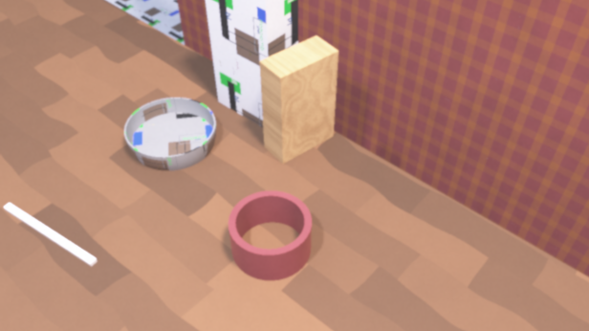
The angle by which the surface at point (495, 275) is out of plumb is 90 deg.
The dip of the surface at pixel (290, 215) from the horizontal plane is 90 deg.
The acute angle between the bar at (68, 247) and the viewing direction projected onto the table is 56 deg.
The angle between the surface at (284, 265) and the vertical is 0 deg.
